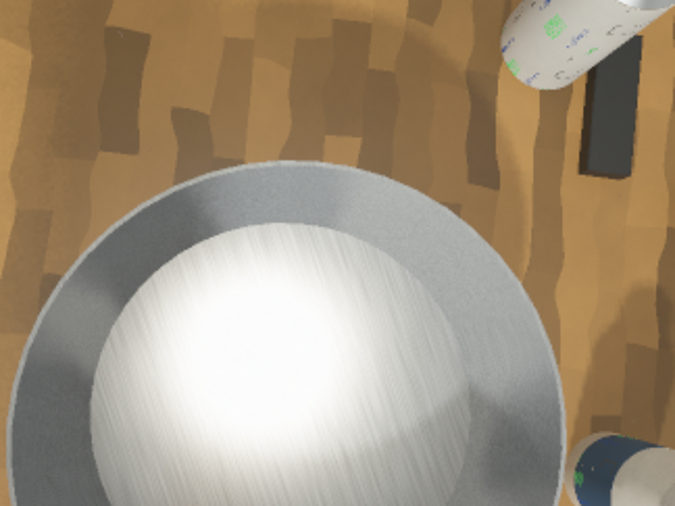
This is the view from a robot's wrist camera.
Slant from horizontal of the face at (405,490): 0 degrees
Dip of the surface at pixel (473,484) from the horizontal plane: 79 degrees
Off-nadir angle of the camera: 8 degrees
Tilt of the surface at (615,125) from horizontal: 0 degrees
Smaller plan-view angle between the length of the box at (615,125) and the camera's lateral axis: 83 degrees
